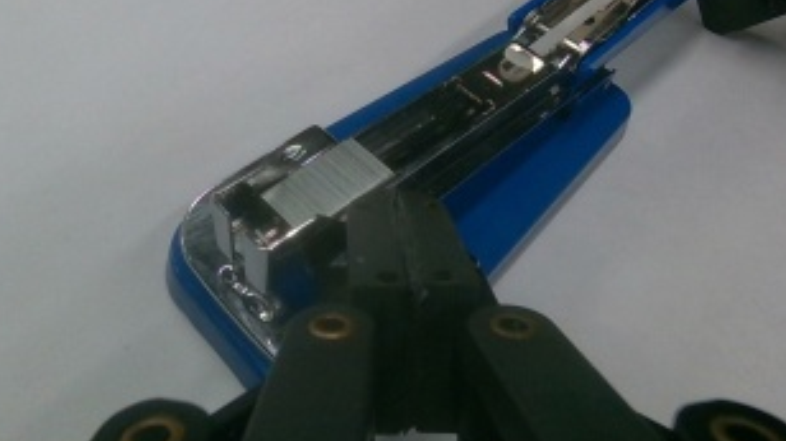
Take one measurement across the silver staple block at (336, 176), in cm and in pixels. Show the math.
True size ≈ 2.0 cm
Edge pixels: (279, 214), (371, 154)
Size in the image = √((371 - 279)² + (214 - 154)²) = 110 px
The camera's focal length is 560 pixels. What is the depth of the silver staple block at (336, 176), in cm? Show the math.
Distance from the camera = focal length · true size / size in the image = 560 · 2.0 / 110 = 10.2 cm
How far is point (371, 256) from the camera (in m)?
0.080
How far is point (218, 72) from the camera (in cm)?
16.9
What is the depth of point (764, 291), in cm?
13.8
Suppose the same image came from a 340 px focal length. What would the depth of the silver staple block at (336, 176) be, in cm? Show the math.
Distance from the camera = focal length · true size / size in the image = 340 · 2.0 / 110 = 6.2 cm
